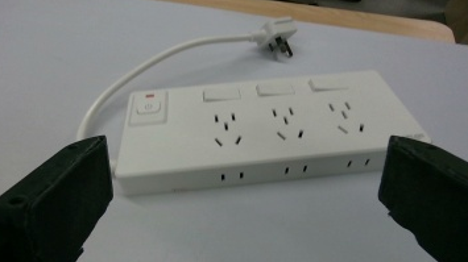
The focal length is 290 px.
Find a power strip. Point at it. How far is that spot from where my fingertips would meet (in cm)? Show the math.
Where the fingertips would meet: at (241, 142), depth ≈ 11.2 cm
Power strip: at (251, 132), depth ≈ 20.3 cm
Forward = object depth - fingertip depth = 20.3 - 11.2 = 9.1 cm
Right of the fingertips ≈ 1.4 cm
Down from the fingertips ≈ -0.2 cm
Straight-line distance = √(forward² + right² + down²) = √(9.1² + 1.4² + (-0.2)²) = 9.2 cm
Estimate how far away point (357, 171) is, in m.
0.20
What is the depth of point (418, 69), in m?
0.29
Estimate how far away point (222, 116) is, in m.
0.22
